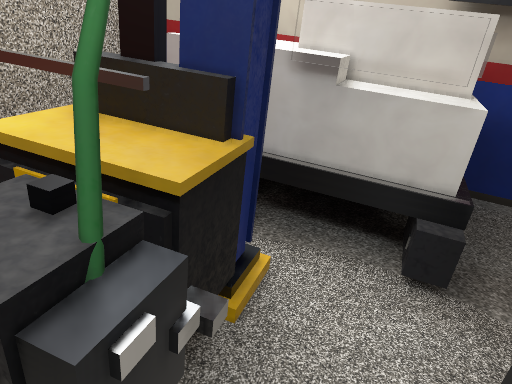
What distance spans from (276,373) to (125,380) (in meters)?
1.08

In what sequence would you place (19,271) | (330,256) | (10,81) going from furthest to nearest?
(10,81) → (330,256) → (19,271)

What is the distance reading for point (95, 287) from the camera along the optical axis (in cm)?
85.2

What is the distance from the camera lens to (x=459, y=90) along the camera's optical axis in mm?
2488

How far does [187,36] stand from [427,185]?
69.15 inches

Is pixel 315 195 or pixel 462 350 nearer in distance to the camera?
pixel 462 350

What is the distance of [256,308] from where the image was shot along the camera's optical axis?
7.006ft

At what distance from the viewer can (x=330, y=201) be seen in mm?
3545

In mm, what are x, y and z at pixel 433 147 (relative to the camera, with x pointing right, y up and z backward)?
(1120, 281, -2309)

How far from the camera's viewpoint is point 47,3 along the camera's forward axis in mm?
3687

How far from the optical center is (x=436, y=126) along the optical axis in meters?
2.26

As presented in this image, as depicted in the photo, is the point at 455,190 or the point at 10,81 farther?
the point at 10,81

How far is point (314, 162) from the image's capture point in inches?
104.03

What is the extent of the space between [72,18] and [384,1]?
330.4 cm

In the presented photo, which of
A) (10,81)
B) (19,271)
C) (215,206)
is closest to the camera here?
(19,271)

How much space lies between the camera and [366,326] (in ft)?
6.89

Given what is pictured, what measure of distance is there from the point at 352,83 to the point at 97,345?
2.35 meters

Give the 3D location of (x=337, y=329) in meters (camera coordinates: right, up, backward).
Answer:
(0.458, -0.772, -2.056)

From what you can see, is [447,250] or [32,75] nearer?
[447,250]

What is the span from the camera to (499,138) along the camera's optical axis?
3.71m

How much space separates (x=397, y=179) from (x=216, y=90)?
4.843 ft

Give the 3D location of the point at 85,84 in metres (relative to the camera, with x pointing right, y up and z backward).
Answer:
(-0.396, 0.249, -0.849)

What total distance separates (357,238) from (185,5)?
215.0 centimetres
